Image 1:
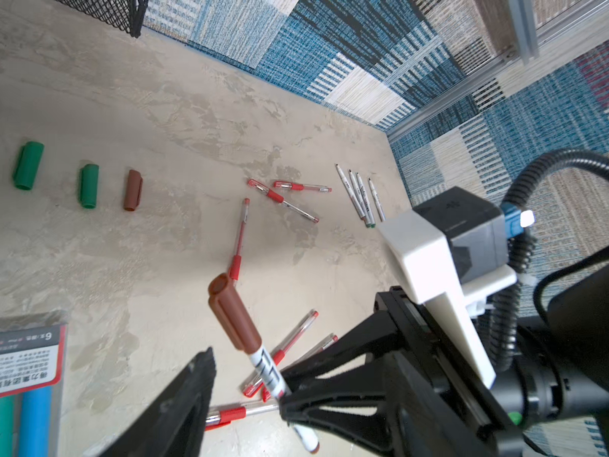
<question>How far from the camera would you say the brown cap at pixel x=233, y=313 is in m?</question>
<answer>0.116m</answer>
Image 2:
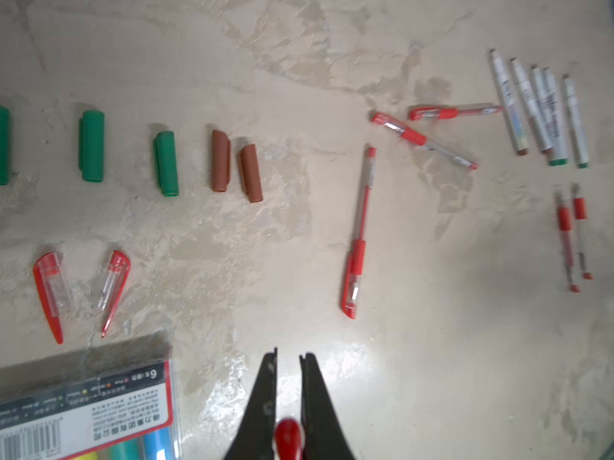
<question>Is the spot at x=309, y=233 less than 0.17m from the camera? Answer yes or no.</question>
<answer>no</answer>
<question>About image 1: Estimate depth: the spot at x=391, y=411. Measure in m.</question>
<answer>0.091m</answer>
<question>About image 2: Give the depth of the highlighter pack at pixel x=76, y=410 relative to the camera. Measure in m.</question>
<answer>0.142m</answer>
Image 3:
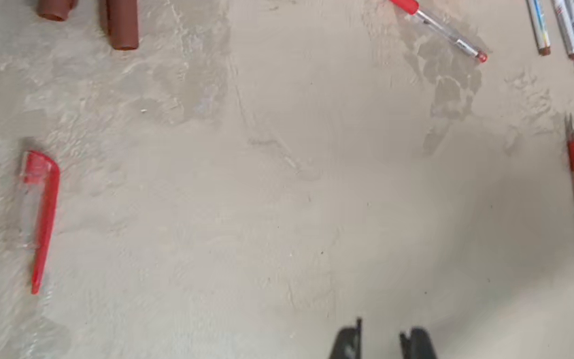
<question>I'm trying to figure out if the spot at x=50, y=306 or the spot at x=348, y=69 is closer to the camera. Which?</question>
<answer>the spot at x=50, y=306</answer>
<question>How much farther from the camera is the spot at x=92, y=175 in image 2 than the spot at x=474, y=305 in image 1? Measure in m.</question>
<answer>0.031m</answer>
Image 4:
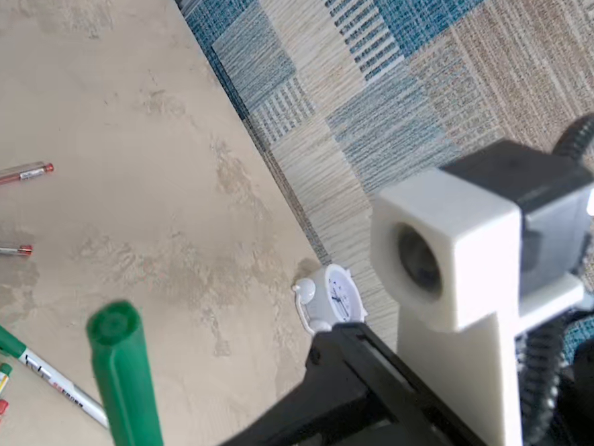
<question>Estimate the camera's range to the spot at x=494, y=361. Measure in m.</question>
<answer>0.134m</answer>
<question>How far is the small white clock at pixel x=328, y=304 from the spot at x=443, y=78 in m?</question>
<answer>0.330m</answer>
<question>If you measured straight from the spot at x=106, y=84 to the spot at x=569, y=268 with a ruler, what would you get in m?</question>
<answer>0.522m</answer>
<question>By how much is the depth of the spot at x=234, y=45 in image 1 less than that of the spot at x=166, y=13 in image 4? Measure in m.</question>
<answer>0.263m</answer>
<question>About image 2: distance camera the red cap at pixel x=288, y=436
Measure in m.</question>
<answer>0.078m</answer>
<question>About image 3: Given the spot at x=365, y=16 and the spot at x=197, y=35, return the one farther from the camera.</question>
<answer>the spot at x=365, y=16</answer>
